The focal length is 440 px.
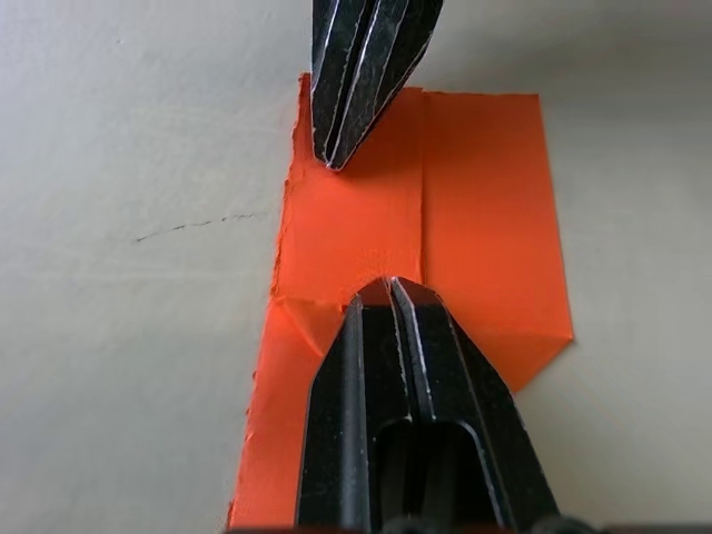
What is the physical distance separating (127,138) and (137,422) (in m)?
0.085

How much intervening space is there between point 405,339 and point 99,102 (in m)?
0.131

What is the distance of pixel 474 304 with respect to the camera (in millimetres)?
106

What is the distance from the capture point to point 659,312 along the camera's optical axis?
0.348 ft

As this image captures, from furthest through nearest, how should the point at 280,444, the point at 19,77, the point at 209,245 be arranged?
the point at 19,77 > the point at 209,245 > the point at 280,444

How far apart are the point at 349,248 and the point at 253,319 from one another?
3.0cm

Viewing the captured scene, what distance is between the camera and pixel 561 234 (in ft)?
0.378

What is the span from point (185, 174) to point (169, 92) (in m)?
0.035

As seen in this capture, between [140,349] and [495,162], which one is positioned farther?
[495,162]

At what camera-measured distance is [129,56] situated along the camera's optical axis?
15.0 centimetres

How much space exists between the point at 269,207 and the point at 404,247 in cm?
3.9

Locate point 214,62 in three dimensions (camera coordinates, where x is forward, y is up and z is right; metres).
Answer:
(0.147, 0.069, -0.048)

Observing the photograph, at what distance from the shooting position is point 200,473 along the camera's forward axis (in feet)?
0.298

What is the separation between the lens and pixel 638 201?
120 mm

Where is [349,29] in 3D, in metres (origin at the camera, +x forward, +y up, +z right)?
(0.107, 0.058, -0.002)

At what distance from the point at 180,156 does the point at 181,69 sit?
0.038 metres

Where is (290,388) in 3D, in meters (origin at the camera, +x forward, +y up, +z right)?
(0.097, -0.027, -0.014)

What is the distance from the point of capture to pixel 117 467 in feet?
0.302

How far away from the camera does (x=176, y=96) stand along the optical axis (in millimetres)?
141

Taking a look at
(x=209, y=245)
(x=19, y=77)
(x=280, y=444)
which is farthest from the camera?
(x=19, y=77)

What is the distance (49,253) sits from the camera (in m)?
0.116

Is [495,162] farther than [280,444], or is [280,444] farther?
[495,162]

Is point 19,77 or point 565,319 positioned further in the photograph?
point 19,77
